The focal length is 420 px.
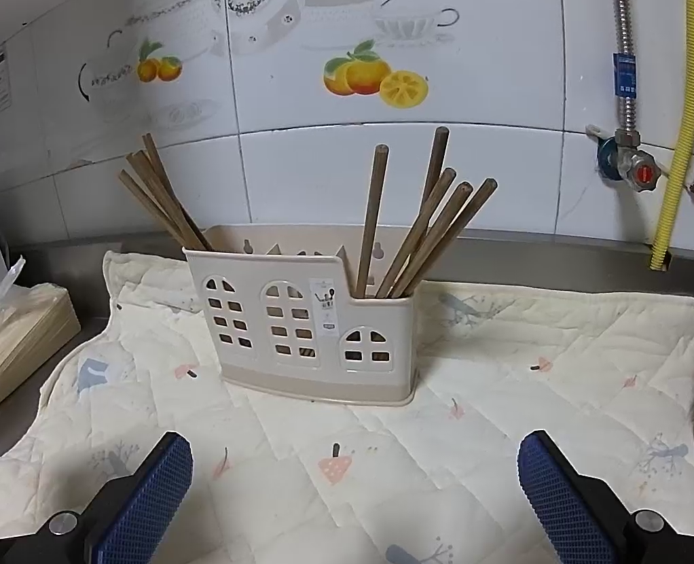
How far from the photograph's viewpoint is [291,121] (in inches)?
15.93

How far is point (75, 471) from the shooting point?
288 millimetres

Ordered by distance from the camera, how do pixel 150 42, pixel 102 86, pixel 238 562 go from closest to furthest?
pixel 238 562 < pixel 150 42 < pixel 102 86

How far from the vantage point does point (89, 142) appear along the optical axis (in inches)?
18.15

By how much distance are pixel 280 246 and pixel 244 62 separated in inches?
7.97

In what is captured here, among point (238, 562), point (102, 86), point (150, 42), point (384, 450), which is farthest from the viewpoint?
point (102, 86)

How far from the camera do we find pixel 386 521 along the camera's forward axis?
24.9 cm

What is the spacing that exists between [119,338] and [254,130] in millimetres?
298

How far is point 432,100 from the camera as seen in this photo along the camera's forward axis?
366 mm

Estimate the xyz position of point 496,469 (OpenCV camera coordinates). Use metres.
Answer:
(0.114, 0.139, 0.279)

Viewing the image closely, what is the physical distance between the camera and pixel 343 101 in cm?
38.5

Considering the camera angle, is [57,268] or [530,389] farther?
[57,268]

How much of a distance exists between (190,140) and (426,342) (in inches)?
13.53

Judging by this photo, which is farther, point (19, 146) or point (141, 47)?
point (19, 146)

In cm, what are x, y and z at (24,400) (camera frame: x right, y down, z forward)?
(-40.3, 13.6, 39.0)

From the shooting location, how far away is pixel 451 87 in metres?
0.356

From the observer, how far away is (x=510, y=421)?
12.63 inches

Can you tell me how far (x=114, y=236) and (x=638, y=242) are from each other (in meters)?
0.649

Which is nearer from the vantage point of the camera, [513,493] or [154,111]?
[513,493]

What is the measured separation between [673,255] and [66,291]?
0.768 meters

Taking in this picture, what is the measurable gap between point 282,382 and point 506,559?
24.4 cm

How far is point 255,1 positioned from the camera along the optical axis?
0.350 metres

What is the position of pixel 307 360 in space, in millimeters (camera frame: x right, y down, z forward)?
(-33, 66, 350)
